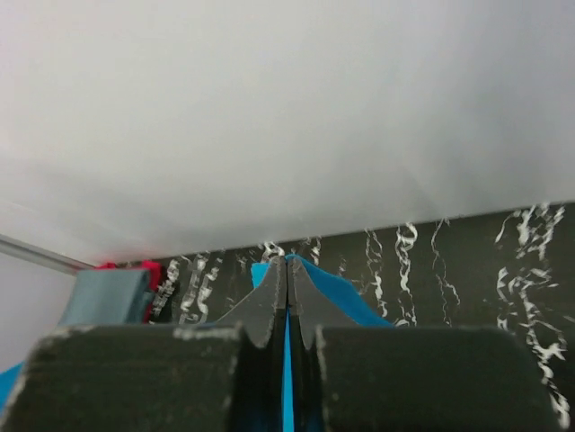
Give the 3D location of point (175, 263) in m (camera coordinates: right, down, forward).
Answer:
(-0.227, 0.085, 0.690)

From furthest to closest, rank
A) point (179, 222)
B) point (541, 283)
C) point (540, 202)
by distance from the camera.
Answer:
point (179, 222) → point (540, 202) → point (541, 283)

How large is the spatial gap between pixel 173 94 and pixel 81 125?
123mm

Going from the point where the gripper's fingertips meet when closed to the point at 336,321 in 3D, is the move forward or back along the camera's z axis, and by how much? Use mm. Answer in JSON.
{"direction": "back", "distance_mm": 66}

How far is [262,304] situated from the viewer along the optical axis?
94 millimetres

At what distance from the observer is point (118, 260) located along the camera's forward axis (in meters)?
0.77

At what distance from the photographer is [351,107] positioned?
29.1 centimetres

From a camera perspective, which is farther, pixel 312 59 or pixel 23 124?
pixel 23 124

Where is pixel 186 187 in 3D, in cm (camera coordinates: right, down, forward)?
(-13.2, -4.1, 44.3)

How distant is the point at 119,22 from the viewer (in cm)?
24.1

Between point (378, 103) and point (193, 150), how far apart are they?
19.5cm

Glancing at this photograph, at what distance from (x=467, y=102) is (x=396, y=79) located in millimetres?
62

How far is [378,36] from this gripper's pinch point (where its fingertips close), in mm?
173

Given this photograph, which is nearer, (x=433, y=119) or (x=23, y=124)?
(x=433, y=119)

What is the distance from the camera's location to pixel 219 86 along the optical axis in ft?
0.94

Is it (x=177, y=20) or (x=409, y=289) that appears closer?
(x=177, y=20)

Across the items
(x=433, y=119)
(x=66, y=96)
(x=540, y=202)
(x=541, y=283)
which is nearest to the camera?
(x=433, y=119)

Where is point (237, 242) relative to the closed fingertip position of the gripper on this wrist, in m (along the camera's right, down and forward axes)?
(-0.089, 0.019, 0.447)

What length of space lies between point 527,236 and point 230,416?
43.4 centimetres

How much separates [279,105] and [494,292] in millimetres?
295

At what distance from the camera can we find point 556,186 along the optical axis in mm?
356

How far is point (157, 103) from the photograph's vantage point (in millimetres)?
310

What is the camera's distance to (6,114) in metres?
0.35

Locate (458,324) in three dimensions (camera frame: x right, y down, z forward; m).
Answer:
(0.184, 0.114, 0.383)

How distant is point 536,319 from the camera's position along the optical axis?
0.34m

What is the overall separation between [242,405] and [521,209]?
444mm

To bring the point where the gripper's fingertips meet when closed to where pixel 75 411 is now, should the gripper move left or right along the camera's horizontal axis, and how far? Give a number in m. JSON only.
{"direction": "left", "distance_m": 0.017}
